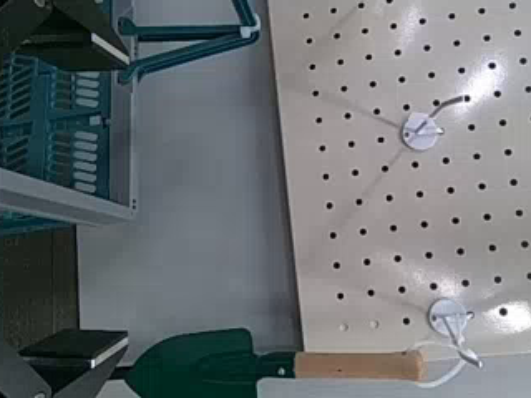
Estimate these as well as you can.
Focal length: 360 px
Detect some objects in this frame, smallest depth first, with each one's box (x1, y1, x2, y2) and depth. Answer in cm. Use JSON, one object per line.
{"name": "white hook", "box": [430, 298, 483, 368], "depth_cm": 32.5}
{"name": "white hook", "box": [402, 96, 468, 151], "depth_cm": 34.5}

